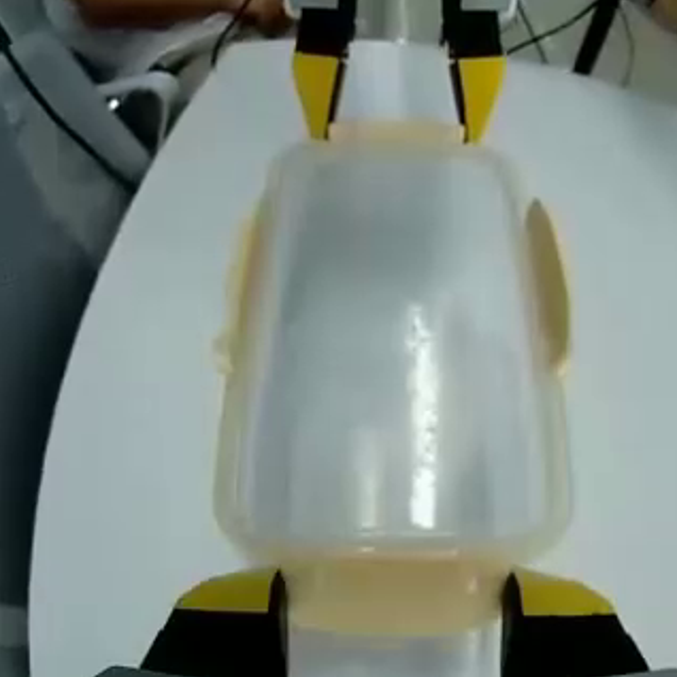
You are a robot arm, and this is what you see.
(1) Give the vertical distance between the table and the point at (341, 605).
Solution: Roughly 98 millimeters.
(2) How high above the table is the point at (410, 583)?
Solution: Roughly 100 millimeters.
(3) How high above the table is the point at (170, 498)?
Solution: Roughly 0 millimeters.
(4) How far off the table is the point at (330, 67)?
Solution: Roughly 135 millimeters.
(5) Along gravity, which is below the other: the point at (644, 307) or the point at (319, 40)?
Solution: The point at (644, 307).
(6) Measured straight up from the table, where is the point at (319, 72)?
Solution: Roughly 133 millimeters.
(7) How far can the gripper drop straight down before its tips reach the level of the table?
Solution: Roughly 90 millimeters.
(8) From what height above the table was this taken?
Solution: Roughly 228 millimeters.
